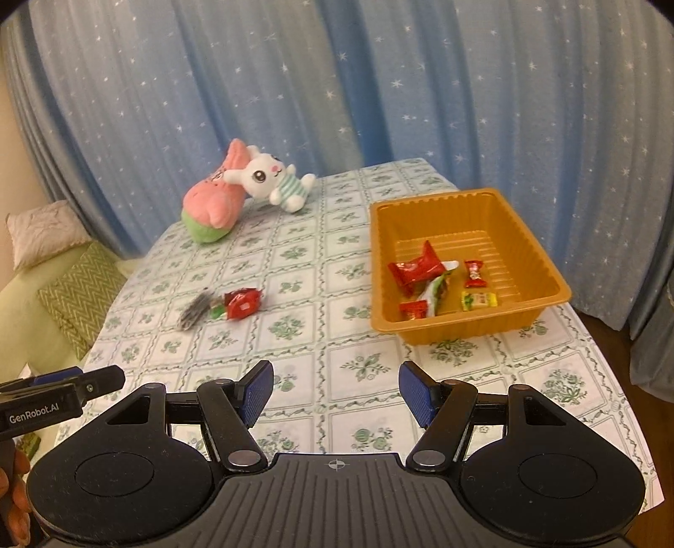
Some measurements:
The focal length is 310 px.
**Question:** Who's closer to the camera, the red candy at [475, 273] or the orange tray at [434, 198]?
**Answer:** The red candy.

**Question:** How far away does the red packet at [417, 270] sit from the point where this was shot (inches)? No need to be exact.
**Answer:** Approximately 15 inches.

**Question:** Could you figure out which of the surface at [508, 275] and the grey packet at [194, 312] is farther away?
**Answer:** The grey packet at [194, 312].

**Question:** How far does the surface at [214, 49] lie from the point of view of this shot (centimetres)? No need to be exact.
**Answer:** Approximately 67 centimetres.

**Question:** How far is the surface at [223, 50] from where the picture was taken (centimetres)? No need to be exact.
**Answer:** Approximately 68 centimetres.

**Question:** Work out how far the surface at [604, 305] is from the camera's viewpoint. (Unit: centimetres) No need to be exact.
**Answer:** Approximately 97 centimetres.

